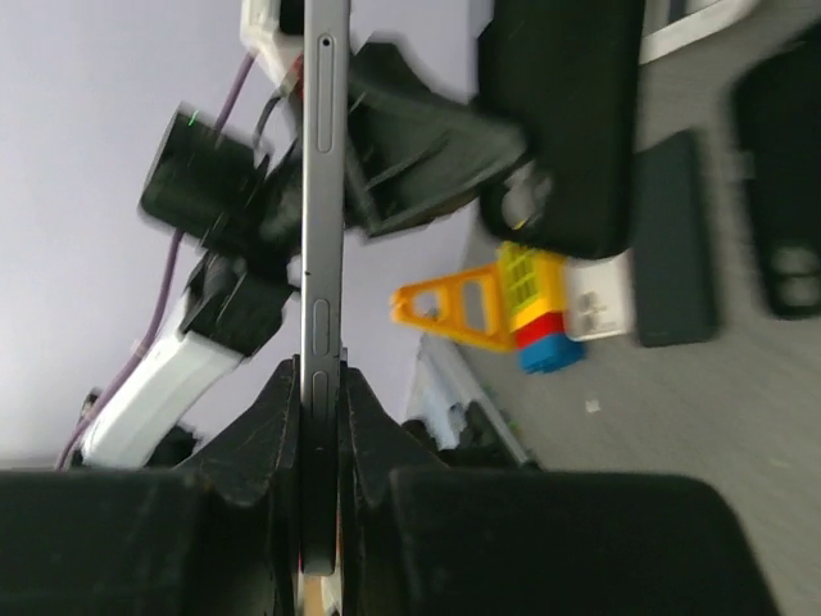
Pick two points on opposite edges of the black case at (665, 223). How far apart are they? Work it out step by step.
Actual size ≈ 14.2 cm
Endpoints: (656, 145), (679, 343)
Size in pixels = √((679 - 656)² + (343 - 145)²) = 199 px
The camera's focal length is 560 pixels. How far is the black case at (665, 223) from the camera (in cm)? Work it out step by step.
Distance from the camera = focal length · actual size / size in pixels = 560 · 14.2 / 199 = 40.0 cm
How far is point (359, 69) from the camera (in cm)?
26.4
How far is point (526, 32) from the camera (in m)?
0.206
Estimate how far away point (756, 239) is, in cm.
32.1
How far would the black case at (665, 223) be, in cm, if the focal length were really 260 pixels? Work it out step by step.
Distance from the camera = focal length · actual size / size in pixels = 260 · 14.2 / 199 = 18.6 cm
